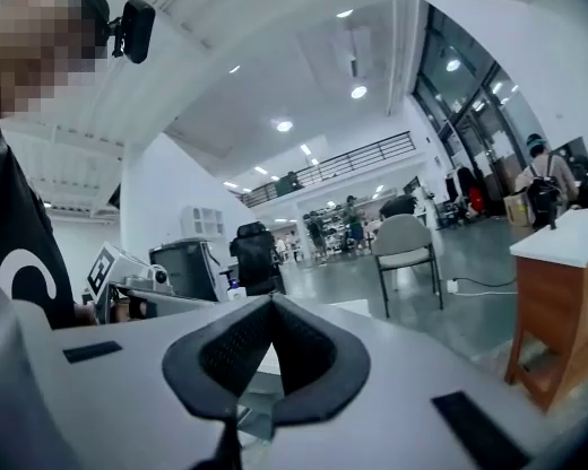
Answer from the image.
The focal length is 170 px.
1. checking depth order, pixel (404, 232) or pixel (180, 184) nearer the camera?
pixel (404, 232)
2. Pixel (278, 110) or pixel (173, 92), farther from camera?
pixel (278, 110)
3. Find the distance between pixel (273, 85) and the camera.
4.09 m
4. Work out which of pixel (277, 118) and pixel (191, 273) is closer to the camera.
pixel (191, 273)
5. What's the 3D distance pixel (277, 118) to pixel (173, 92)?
5.40 m
